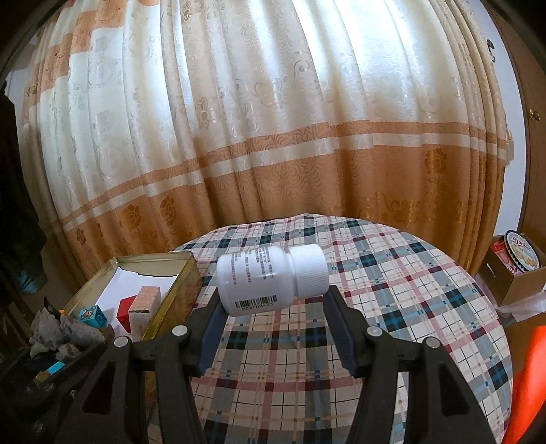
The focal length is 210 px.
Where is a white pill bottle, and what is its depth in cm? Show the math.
Pixel: (269, 277)
Endpoints: (217, 287), (327, 267)
Span in pixels = sqrt((327 - 217)^2 + (287 - 267)^2) = 112 px
True span: about 5.6 cm
Distance from the camera = focal length * true span / span in pixels = 210 * 5.6 / 112 = 10.5 cm
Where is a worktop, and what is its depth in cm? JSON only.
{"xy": [392, 307], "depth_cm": 19.1}
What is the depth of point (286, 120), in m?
0.402
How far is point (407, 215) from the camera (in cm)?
52.1
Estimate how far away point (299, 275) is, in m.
0.101
